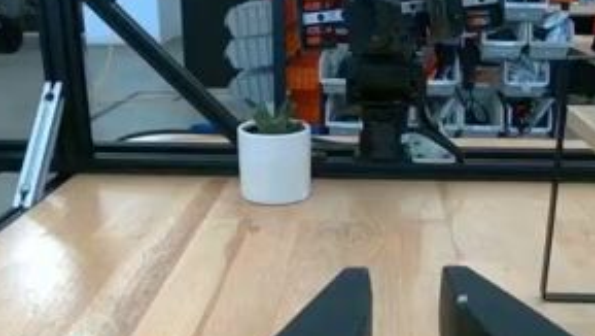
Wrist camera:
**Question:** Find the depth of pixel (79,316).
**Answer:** about 47.9 cm

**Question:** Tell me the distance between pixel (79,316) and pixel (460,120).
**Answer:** about 198.0 cm

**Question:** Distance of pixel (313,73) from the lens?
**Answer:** about 258.9 cm

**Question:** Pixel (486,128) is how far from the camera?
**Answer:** about 226.4 cm

